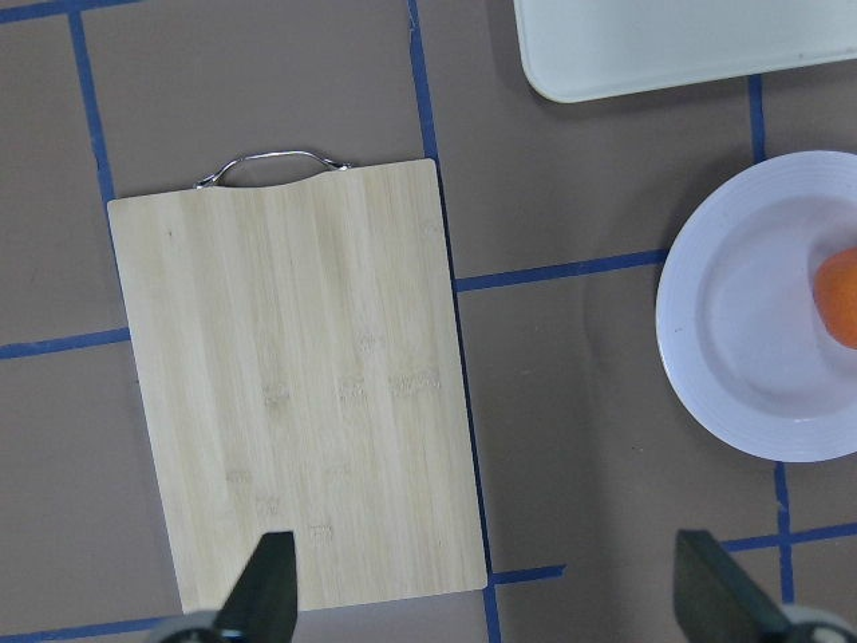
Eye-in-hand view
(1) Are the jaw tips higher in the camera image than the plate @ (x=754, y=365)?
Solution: nope
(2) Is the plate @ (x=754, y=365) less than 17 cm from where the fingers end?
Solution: nope
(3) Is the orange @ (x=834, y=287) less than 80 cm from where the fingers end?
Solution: yep
